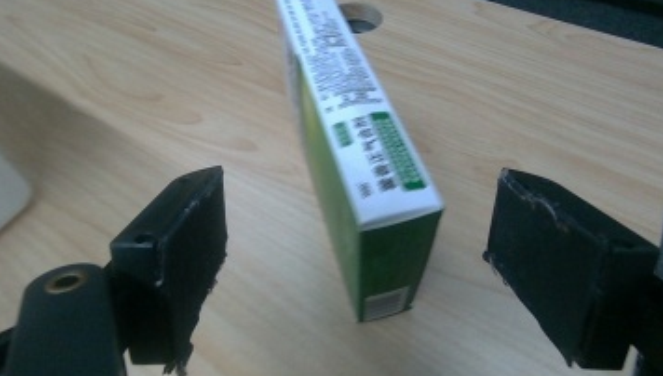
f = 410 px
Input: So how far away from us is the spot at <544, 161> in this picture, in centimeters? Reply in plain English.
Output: The distance from the camera to the spot at <544, 161> is 25.3cm.
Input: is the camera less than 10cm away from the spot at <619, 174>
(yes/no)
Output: no
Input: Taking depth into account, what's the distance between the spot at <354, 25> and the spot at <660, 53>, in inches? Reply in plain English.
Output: The Euclidean distance from the spot at <354, 25> to the spot at <660, 53> measures 9.4in.
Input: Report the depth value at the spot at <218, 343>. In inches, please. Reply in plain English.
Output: In this image, the depth of the spot at <218, 343> is roughly 7.5in.
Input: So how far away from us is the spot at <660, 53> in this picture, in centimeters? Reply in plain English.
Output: In this image, the depth of the spot at <660, 53> is roughly 31.4cm.
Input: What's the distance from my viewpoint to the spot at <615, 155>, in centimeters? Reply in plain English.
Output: From the viewpoint of this photo, the spot at <615, 155> is 25.5cm away.
